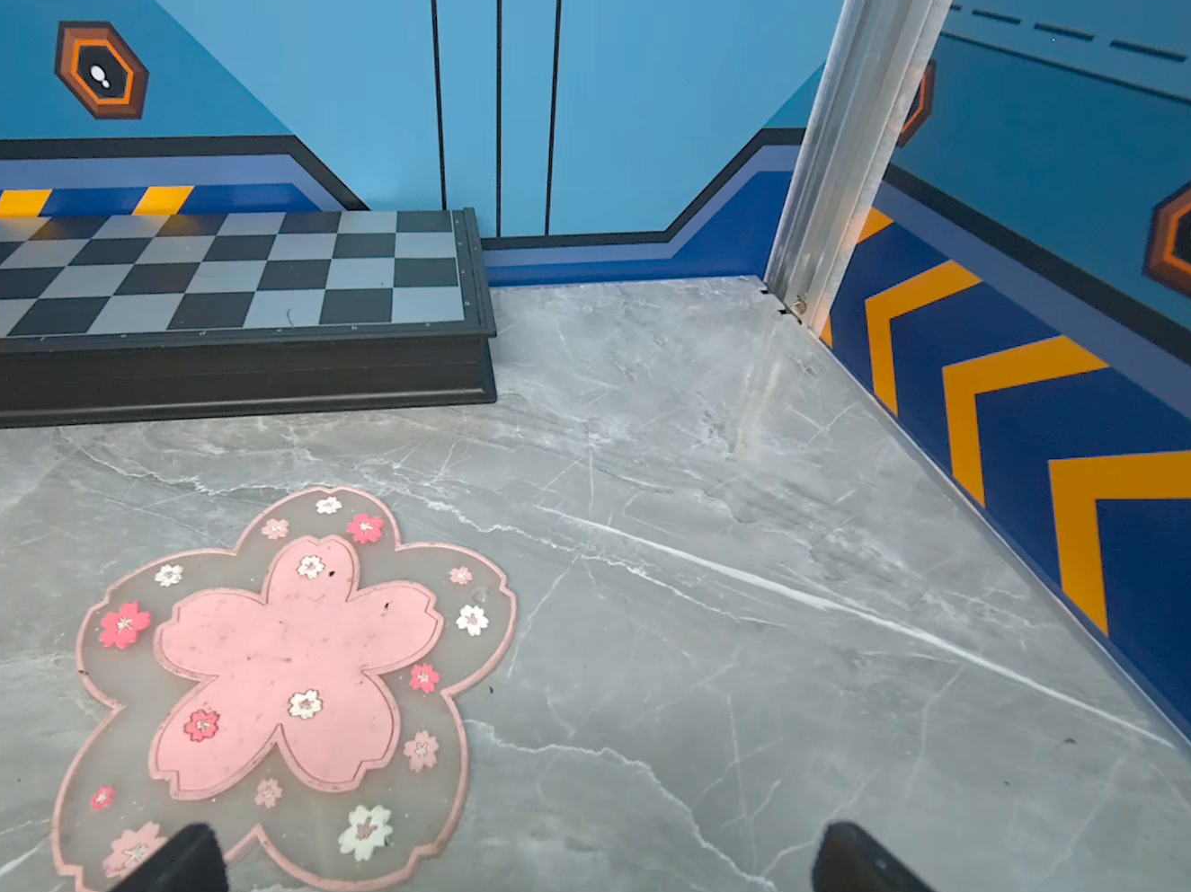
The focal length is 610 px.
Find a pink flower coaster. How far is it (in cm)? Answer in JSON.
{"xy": [278, 661], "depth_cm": 21.2}
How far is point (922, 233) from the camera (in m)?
0.37
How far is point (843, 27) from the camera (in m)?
0.37
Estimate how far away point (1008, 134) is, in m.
0.31
